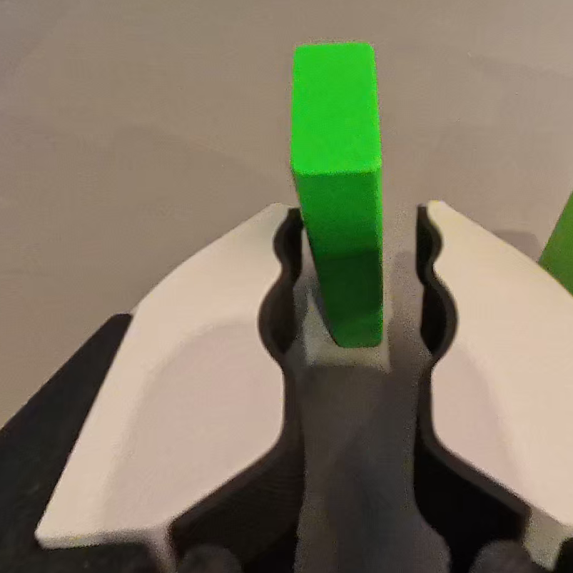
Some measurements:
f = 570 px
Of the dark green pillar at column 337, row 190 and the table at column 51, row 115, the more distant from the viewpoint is the table.
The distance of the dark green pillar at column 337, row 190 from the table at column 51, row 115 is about 17 cm.
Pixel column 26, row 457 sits 8 cm from the camera.
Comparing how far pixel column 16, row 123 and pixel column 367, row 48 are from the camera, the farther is pixel column 16, row 123.
